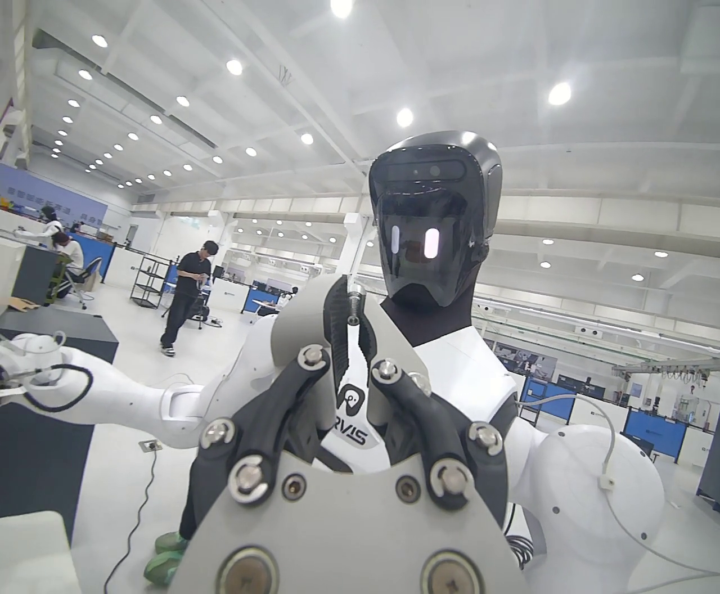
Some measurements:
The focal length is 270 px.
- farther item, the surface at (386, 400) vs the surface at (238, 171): The surface at (238, 171)
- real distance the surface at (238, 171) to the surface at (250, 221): 1.32 meters
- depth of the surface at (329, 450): 0.30 meters
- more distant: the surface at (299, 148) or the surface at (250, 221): The surface at (250, 221)
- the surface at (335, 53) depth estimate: 3.54 meters
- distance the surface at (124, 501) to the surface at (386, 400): 1.93 meters
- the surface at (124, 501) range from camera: 1.27 meters
